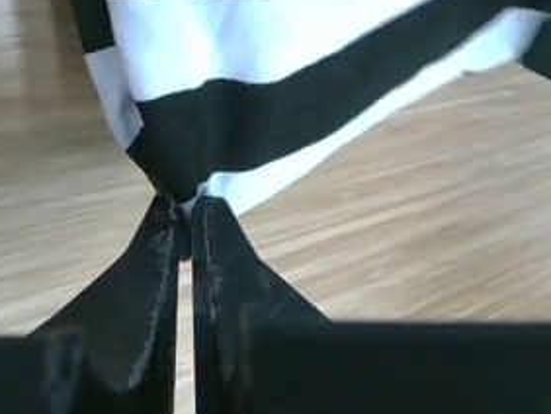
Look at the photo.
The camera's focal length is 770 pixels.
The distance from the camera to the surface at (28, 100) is 14.2 cm.
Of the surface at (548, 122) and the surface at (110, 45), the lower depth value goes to the surface at (110, 45).
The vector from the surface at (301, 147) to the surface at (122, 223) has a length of 4.4 cm.
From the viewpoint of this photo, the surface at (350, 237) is 24.1 cm away.
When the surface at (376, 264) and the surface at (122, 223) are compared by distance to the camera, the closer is the surface at (122, 223).
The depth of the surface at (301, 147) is 16.4 cm.
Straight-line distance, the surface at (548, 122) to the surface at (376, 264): 9.8 cm.
